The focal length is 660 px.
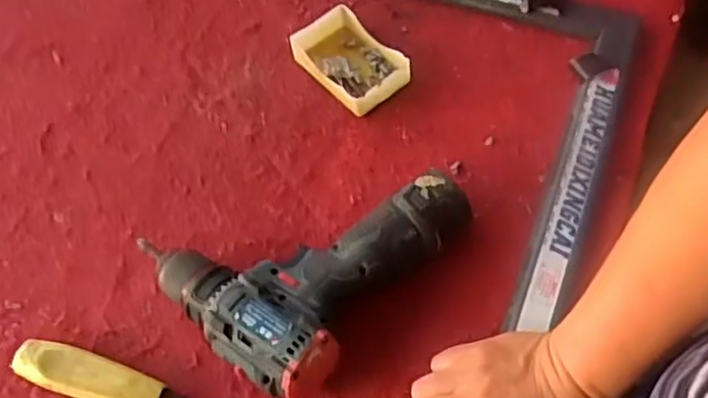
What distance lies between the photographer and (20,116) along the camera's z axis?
643 mm

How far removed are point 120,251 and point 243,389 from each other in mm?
160

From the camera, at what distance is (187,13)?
68.3cm

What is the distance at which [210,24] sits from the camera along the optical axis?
0.672 meters

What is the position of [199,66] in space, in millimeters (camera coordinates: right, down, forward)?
(-145, -125, 660)

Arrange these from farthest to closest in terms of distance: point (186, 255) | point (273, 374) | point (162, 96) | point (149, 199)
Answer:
point (162, 96) → point (149, 199) → point (186, 255) → point (273, 374)

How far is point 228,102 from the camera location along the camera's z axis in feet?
2.022

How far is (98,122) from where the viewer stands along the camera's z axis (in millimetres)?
625

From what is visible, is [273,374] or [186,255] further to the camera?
[186,255]

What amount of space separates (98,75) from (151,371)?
1.010ft

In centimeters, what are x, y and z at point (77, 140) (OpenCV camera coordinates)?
(-24.2, -5.1, 61.8)

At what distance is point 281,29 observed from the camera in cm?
66.2

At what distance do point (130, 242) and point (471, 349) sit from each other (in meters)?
0.292

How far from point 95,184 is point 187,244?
110 mm

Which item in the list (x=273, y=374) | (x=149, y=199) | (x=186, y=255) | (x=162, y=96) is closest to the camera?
(x=273, y=374)

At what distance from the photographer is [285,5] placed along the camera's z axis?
678mm

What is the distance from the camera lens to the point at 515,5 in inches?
25.00

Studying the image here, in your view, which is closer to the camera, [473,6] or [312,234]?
[312,234]

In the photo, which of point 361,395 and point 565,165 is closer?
point 361,395

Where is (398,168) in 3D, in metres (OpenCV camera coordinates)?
(0.038, -0.025, 0.563)

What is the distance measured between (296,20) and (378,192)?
8.49 inches

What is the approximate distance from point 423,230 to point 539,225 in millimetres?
99

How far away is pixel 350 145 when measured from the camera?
58.7 cm
